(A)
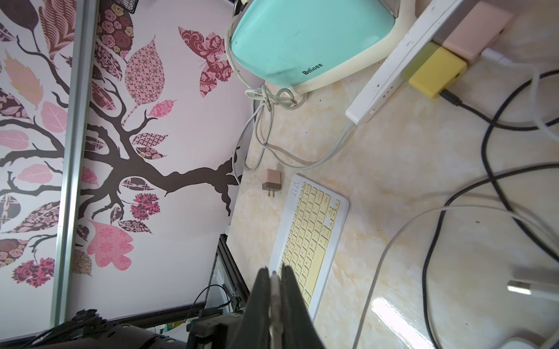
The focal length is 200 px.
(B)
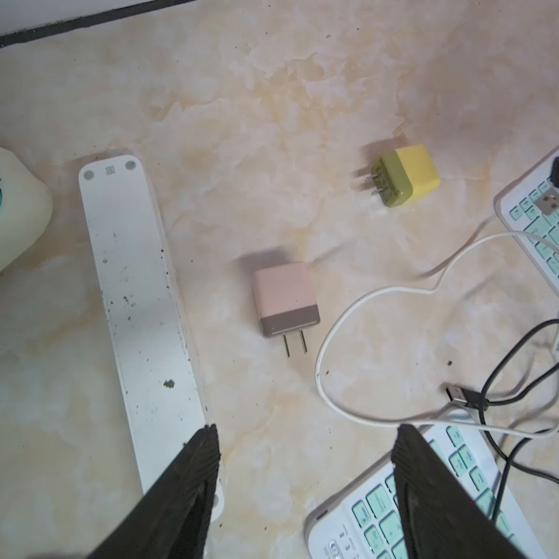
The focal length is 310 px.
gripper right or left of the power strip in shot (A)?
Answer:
left
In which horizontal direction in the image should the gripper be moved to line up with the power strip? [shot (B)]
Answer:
left
